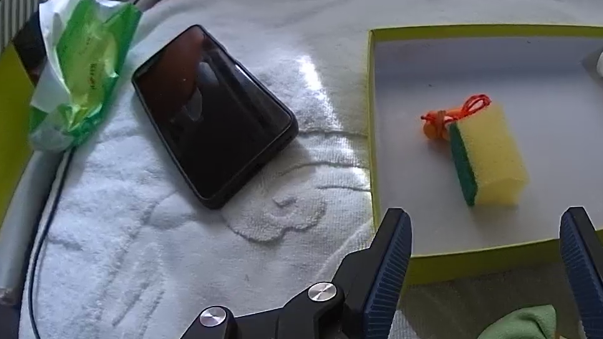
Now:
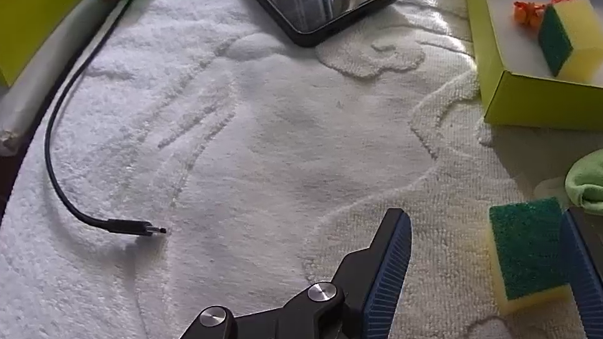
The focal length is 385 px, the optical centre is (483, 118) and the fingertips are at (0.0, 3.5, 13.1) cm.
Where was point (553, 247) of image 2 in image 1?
out of view
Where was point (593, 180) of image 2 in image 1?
out of view
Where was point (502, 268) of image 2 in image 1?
out of view
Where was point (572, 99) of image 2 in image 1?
[471, 261]
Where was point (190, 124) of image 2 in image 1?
[132, 302]
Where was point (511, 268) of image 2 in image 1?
out of view
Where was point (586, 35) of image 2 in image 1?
[494, 164]
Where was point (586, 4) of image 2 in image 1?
[498, 113]
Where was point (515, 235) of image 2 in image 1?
out of view
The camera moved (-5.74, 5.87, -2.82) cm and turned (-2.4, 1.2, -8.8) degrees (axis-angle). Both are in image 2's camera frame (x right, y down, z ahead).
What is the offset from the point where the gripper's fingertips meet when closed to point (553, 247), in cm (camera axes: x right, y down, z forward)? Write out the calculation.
In image 1: out of view, so can't triangulate
Depth by eye ≈ 12.9 cm
Right of the camera ≈ 2.5 cm
Down from the camera ≈ 4.6 cm
Offset = (right, down, depth) - fingertips = (2.5, 4.6, 12.9) - (0.0, 3.5, 13.1) = (2.5, 1.1, -0.2) cm
Would the fingertips close on that exact spot? maybe
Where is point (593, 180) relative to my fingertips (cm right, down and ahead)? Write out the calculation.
In image 1: out of view, so can't triangulate
Depth by eye ≈ 15.4 cm
Right of the camera ≈ 4.6 cm
Down from the camera ≈ 2.6 cm
Offset = (right, down, depth) - fingertips = (4.6, 2.6, 15.4) - (0.0, 3.5, 13.1) = (4.6, -0.9, 2.3) cm
Would the fingertips close on that exact spot? no
